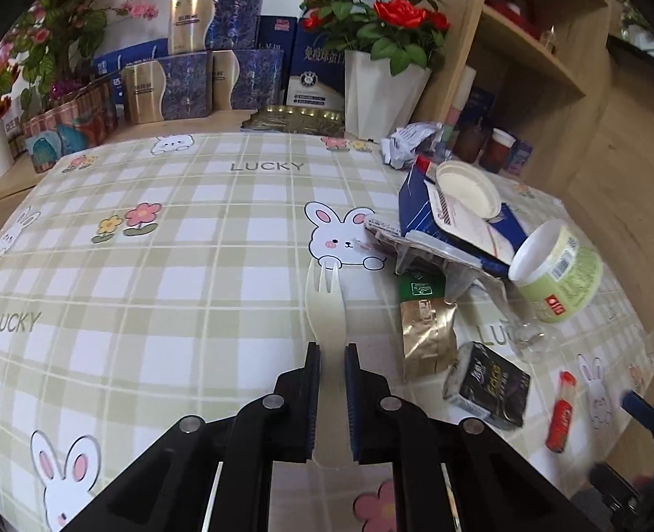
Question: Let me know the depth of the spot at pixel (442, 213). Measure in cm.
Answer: approximately 21.0 cm

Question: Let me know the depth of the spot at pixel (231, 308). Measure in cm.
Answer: approximately 17.7 cm

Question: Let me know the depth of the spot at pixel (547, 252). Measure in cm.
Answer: approximately 16.3 cm

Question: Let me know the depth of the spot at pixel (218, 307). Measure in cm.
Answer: approximately 17.5 cm

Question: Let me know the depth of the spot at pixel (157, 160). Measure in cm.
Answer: approximately 30.4 cm

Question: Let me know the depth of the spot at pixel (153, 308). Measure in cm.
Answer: approximately 16.4 cm

